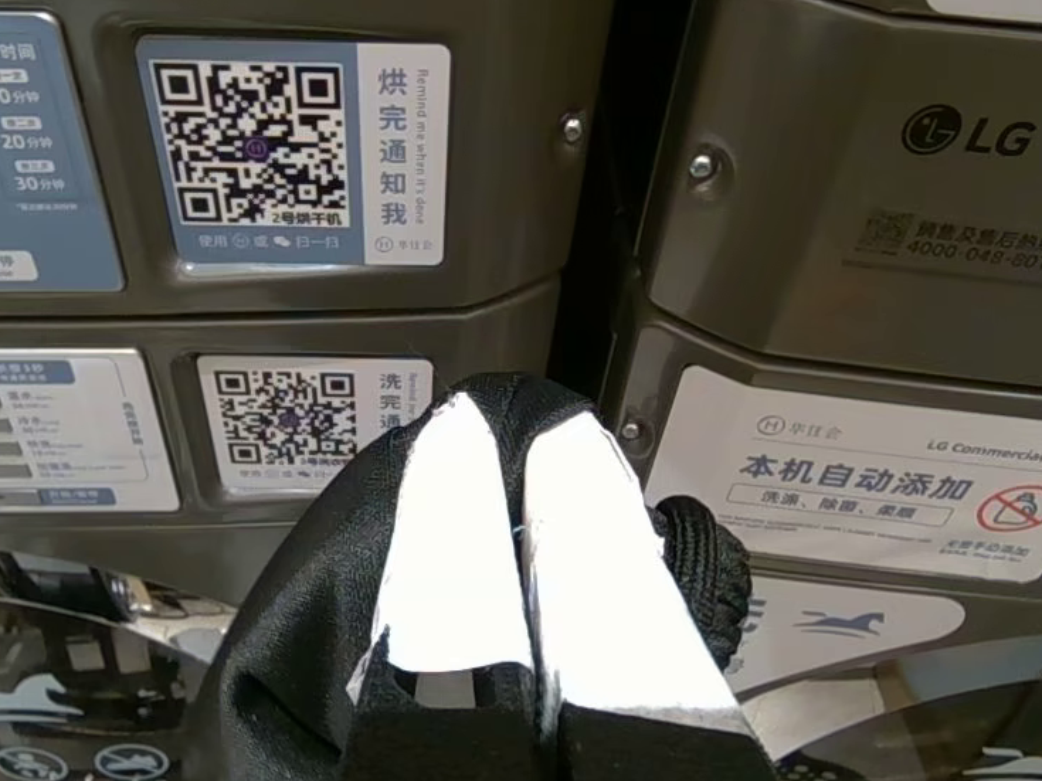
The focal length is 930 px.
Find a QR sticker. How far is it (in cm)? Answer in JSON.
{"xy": [247, 111], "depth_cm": 30.5}
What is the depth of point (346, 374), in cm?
39.7
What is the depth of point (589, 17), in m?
0.304
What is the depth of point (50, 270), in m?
0.339
